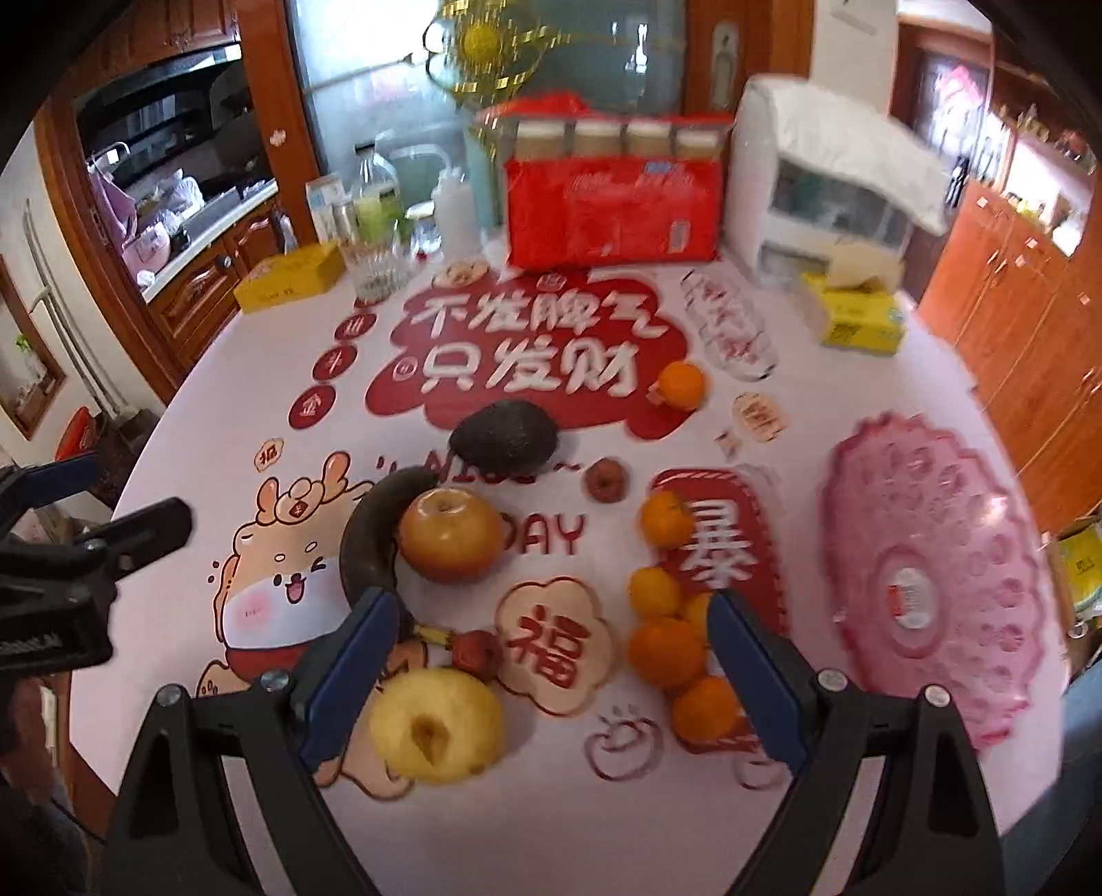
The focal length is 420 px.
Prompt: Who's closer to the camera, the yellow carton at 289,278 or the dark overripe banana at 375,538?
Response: The dark overripe banana

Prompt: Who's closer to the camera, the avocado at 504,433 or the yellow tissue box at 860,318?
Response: The avocado

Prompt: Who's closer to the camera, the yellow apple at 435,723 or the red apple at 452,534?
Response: The yellow apple

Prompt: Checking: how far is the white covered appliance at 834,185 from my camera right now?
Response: 34.0 cm

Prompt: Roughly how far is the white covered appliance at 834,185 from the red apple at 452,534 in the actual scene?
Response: 57.5 cm

